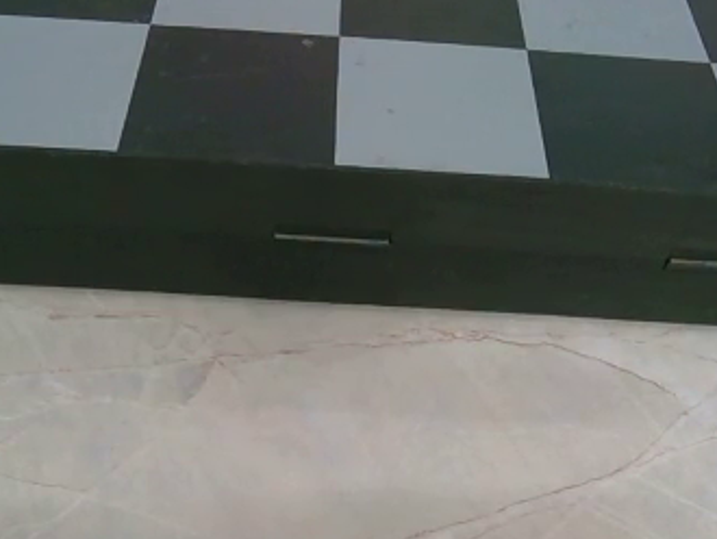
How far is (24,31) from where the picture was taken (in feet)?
0.583

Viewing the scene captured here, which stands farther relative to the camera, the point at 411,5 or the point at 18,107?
the point at 411,5

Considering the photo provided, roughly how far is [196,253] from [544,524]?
8.7 centimetres

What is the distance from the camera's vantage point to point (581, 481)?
16.5 cm

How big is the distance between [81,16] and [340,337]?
87 mm

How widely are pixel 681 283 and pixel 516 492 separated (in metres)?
0.058

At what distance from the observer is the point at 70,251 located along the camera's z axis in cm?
17.5

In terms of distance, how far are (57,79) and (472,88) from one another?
8.2 centimetres

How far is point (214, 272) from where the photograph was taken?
0.180 metres

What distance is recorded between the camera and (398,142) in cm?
16.4

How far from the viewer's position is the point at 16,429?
161 millimetres

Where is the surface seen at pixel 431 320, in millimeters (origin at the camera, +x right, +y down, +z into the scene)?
(16, 11, 188)

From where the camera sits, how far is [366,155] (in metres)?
0.161

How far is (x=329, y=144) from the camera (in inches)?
6.38

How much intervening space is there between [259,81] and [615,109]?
2.80 inches

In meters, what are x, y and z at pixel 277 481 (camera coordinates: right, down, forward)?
(-0.016, 0.040, 0.159)

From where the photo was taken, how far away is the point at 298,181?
160 millimetres

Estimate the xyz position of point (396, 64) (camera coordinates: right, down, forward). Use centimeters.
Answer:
(0.8, -4.2, 18.0)

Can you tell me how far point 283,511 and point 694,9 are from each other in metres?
0.145
